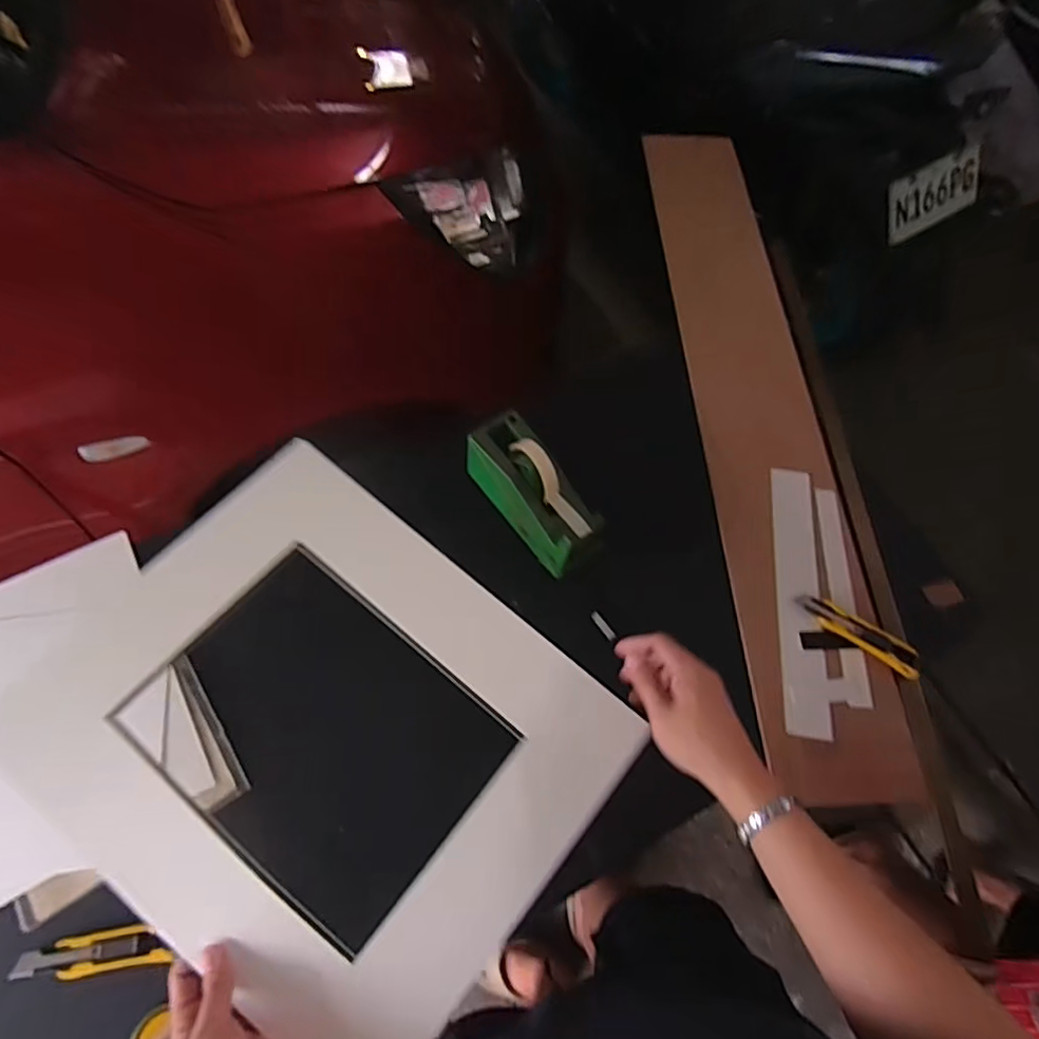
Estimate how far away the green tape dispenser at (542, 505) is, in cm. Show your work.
Opposite edges: (473, 429), (580, 562)
True span parallel to the image plane ~ 21.2 cm
Apparent span = sqrt((580 - 473)**2 + (562 - 429)**2) = 171 px
Focal length ~ 610 px
Depth = focal length * true span / apparent span = 610 * 21.2 / 171 = 75.6 cm
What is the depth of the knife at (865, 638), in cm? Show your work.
Opposite edges: (796, 598), (919, 669)
True span parallel to the image plane ~ 17.7 cm
Apparent span = sqrt((919 - 796)**2 + (669 - 598)**2) = 142 px
Depth = focal length * true span / apparent span = 610 * 17.7 / 142 = 76.0 cm
